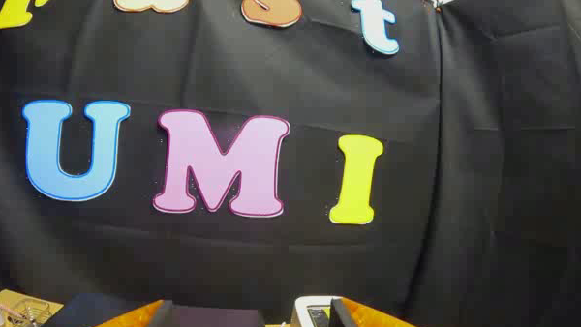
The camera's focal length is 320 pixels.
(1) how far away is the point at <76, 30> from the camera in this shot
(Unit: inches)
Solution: 28.2 in.
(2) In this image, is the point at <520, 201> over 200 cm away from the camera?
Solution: No.
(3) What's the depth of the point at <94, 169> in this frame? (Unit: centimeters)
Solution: 73.9 cm.
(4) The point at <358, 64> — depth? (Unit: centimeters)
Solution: 105.1 cm.
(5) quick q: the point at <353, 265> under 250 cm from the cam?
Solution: Yes.
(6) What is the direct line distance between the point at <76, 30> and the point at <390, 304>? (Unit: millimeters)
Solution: 1525 mm.
